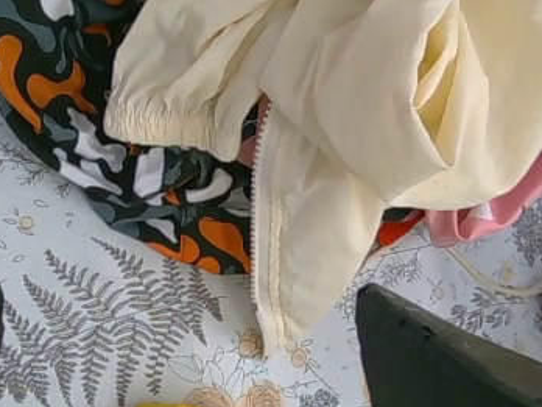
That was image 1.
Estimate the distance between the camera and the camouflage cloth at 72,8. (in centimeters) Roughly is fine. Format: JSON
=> {"answer_cm": 30}
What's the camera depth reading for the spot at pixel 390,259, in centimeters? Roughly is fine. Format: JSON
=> {"answer_cm": 48}
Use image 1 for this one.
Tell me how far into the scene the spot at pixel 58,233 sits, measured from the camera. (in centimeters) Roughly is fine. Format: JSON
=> {"answer_cm": 34}
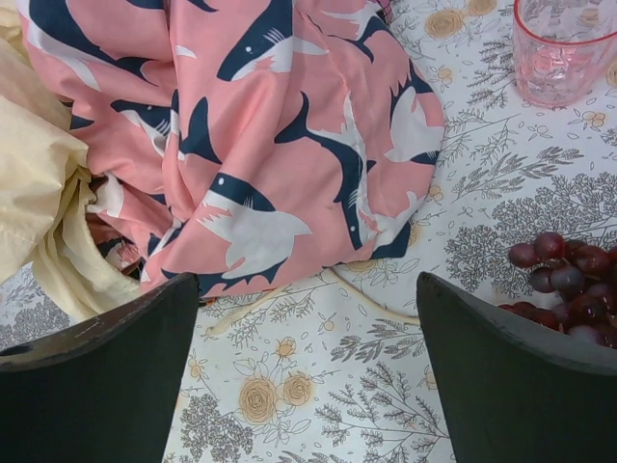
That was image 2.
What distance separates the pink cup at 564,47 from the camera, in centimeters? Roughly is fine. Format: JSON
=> {"answer_cm": 27}
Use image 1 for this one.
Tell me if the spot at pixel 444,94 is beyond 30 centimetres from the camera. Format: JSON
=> {"answer": false}
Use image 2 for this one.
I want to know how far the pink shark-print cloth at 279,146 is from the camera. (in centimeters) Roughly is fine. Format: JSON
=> {"answer_cm": 27}
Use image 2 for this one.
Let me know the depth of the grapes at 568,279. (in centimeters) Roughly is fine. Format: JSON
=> {"answer_cm": 26}
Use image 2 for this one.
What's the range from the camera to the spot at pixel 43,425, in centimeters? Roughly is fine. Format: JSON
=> {"answer_cm": 6}
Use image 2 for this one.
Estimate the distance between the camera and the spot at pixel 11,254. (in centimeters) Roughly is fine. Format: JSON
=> {"answer_cm": 25}
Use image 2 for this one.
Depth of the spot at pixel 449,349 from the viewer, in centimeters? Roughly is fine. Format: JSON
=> {"answer_cm": 12}
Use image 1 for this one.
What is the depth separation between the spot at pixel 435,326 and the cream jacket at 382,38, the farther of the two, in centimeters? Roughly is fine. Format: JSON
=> {"answer_cm": 11}
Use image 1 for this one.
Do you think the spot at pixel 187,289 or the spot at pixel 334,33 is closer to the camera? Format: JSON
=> {"answer": "spot at pixel 334,33"}
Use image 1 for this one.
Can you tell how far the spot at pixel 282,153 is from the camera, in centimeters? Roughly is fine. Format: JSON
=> {"answer_cm": 29}
